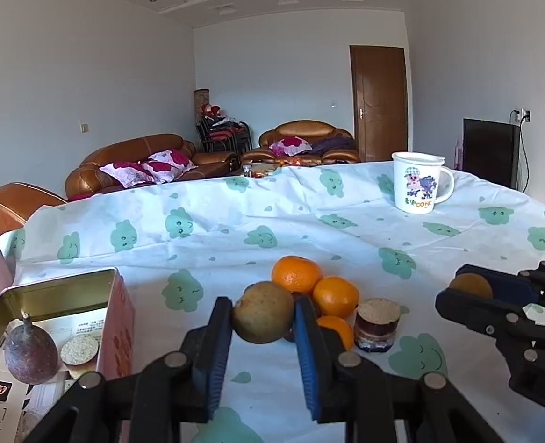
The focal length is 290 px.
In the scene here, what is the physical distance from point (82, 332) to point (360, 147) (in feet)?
14.719

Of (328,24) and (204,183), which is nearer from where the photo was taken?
(204,183)

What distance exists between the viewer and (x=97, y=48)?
7.617 ft

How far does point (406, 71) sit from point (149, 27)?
12.648 feet

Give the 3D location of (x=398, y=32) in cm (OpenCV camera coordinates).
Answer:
(200.8, -301.1, 347.1)

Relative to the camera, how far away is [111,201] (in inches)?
17.07

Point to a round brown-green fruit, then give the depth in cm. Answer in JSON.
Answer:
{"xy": [264, 325], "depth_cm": 10.7}

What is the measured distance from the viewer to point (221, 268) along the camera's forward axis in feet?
1.038

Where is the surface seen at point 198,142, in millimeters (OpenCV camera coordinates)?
(-1203, -1297, 4455)

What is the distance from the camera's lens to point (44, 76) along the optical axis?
1.754m

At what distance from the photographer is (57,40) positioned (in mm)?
1768

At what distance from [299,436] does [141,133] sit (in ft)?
12.321

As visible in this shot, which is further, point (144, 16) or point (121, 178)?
point (144, 16)

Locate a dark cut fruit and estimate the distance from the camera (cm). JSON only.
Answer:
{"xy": [377, 328], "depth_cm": 18.1}

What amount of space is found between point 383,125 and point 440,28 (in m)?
1.884

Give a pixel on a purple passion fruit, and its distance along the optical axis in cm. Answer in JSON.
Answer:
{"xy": [30, 351], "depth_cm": 13.5}

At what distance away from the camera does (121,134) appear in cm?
290.7

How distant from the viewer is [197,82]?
4438 millimetres

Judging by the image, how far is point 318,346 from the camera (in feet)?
0.277

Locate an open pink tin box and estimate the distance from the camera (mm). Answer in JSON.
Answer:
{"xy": [37, 293], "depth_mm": 214}

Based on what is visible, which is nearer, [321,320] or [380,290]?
[321,320]
